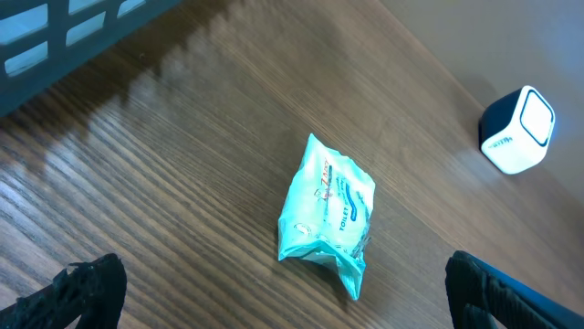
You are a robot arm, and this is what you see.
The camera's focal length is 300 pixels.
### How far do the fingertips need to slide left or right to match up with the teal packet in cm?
Right by 2.2 cm.

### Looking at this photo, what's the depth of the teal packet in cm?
About 21.1 cm.

